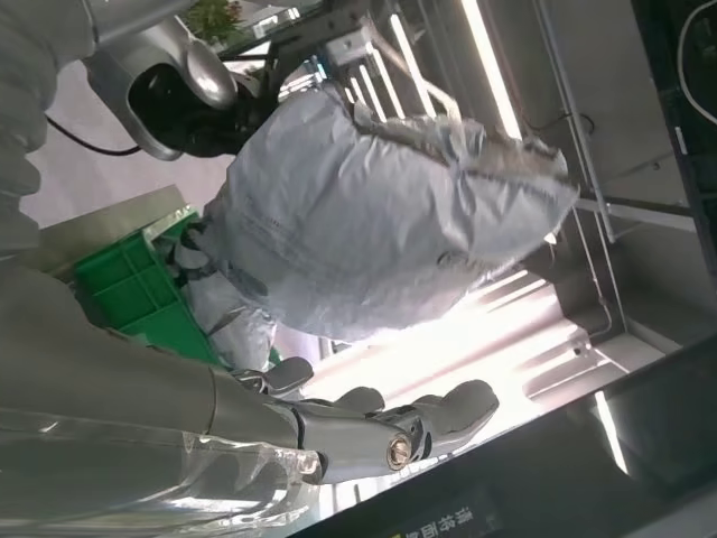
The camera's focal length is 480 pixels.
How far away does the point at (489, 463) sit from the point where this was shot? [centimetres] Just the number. 45.3
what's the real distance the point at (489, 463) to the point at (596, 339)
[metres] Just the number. 3.790
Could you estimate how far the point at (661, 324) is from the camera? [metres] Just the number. 3.305
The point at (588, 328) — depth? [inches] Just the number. 149.3
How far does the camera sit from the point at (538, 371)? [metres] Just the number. 3.758
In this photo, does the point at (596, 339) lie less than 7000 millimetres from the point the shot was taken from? Yes.
